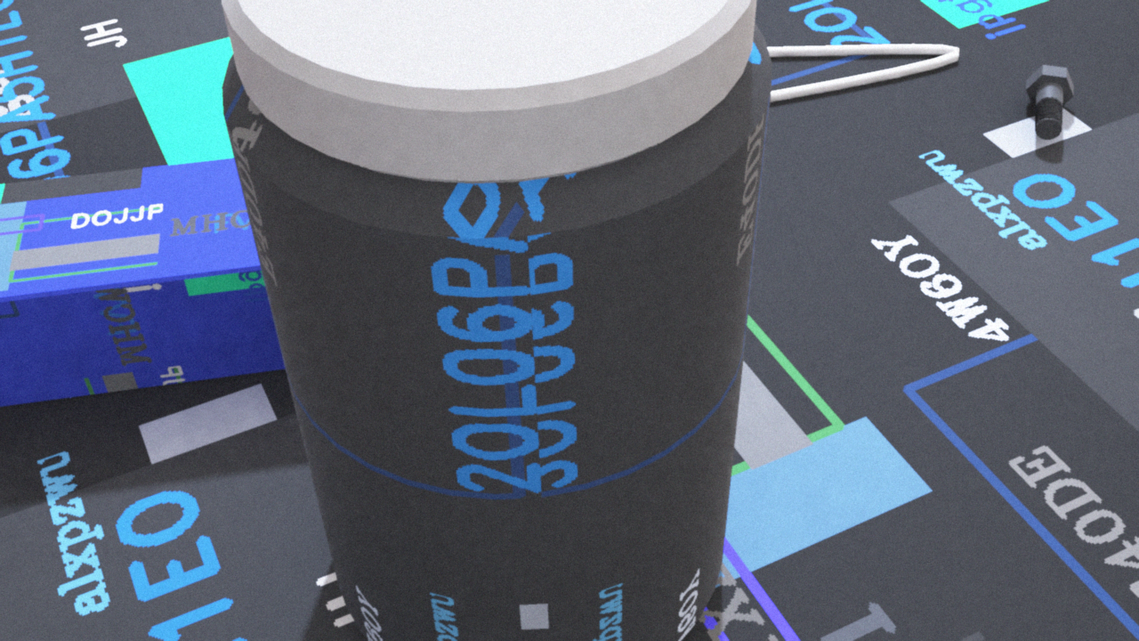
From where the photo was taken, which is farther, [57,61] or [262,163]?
[57,61]

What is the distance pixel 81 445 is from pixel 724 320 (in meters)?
0.182

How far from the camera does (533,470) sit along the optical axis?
0.208 metres

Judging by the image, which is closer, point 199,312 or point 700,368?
point 700,368

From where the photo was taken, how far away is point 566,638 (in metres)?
0.243

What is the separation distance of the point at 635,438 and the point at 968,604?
0.110 m

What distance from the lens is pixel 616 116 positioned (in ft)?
0.558

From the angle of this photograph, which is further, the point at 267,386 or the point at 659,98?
the point at 267,386

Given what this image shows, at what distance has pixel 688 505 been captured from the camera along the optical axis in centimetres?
23.6

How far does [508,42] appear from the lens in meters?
0.172

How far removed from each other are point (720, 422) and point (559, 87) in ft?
0.283

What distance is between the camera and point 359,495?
0.227m

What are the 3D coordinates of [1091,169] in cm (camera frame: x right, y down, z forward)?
(15.6, -4.5, 38.9)

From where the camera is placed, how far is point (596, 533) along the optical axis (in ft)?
0.734

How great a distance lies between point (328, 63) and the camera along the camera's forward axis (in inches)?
6.67

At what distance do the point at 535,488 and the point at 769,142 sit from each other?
0.714 ft

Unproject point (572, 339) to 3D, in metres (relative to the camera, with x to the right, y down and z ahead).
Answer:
(0.000, 0.003, 0.190)

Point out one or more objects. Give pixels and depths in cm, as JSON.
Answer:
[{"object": "bolt", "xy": [1049, 99], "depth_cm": 39.9}]
